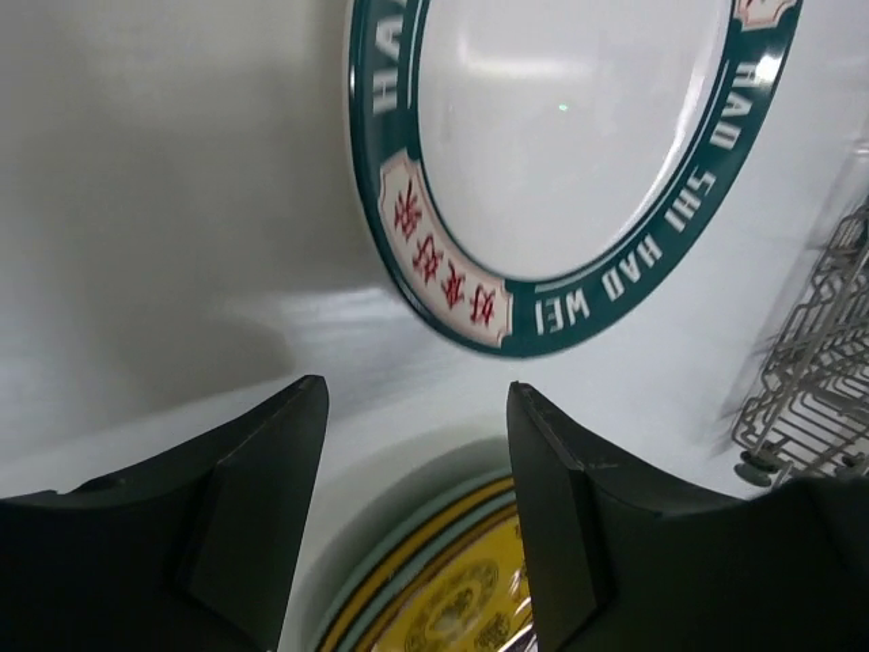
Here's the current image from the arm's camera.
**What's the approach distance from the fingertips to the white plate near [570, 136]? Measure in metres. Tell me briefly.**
I'd say 0.074 meters.

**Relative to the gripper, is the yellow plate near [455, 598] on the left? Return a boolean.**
False

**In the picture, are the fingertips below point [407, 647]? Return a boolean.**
False.

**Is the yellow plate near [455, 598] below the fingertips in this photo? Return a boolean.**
True.

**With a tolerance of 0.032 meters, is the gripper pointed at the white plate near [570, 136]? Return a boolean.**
False

